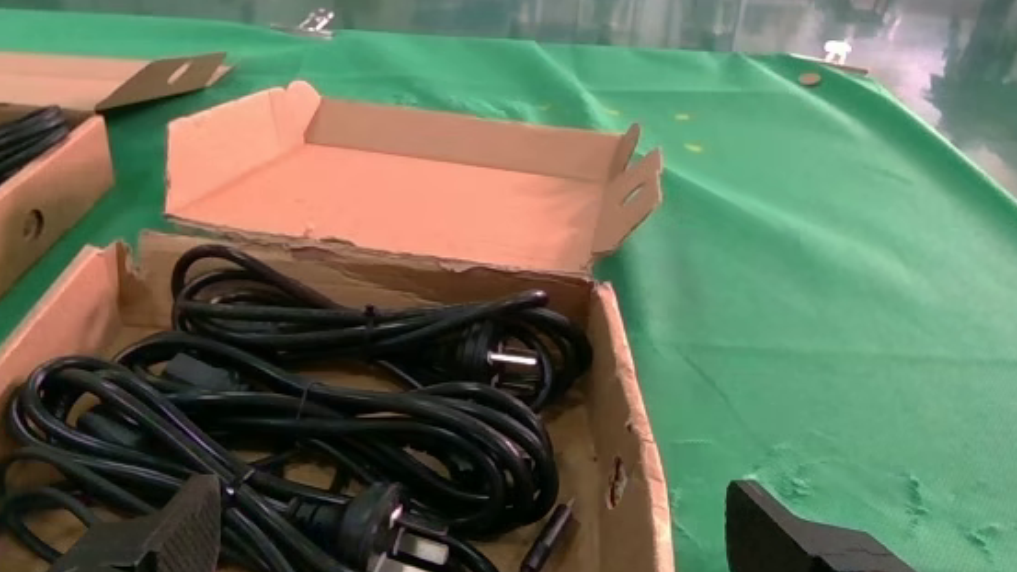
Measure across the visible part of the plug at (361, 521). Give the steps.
Actual size: about 5.3 cm
Opposite edges: (303, 502), (447, 550)
Size in pixels = sqrt((447 - 303)^2 + (550 - 502)^2) = 152 px
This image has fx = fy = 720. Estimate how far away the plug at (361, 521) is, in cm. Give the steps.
Depth = focal length * actual size / size in pixels = 720 * 5.3 / 152 = 25.1 cm
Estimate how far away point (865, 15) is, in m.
2.89
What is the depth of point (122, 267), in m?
0.36
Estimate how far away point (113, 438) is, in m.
0.27
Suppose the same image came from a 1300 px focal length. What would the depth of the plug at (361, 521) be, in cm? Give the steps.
Depth = focal length * actual size / size in pixels = 1300 * 5.3 / 152 = 45.3 cm
